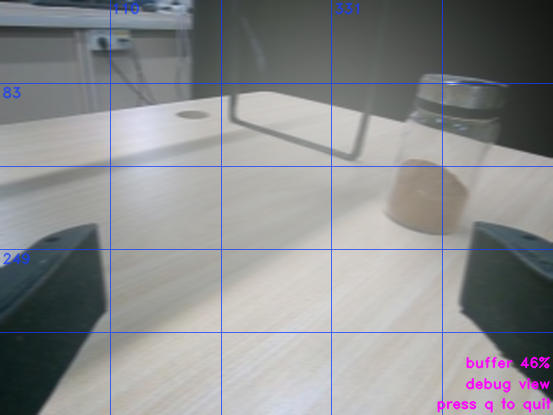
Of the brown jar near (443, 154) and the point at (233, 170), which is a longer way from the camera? The point at (233, 170)
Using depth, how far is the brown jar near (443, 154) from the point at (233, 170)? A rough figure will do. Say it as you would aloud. Nineteen centimetres
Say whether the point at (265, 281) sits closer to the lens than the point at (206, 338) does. Nope
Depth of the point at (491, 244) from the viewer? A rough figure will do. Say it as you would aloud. Eight centimetres
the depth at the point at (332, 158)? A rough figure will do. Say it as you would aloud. Forty-three centimetres
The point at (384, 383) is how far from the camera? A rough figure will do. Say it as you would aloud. Seventeen centimetres
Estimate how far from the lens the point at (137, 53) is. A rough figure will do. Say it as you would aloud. One hundred sixty-four centimetres
